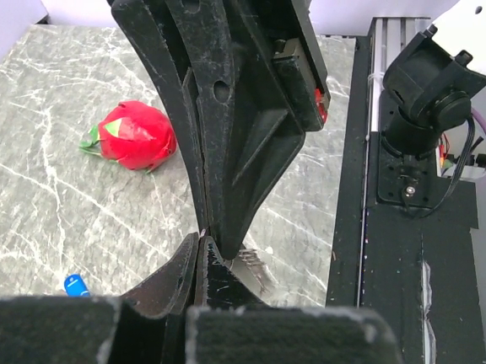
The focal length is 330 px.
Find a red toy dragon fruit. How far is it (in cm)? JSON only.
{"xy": [134, 136], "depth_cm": 41.6}
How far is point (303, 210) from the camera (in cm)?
42.7
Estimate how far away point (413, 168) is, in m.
0.42
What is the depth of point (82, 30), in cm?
70.8
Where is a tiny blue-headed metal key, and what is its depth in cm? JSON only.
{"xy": [74, 286], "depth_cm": 41.1}
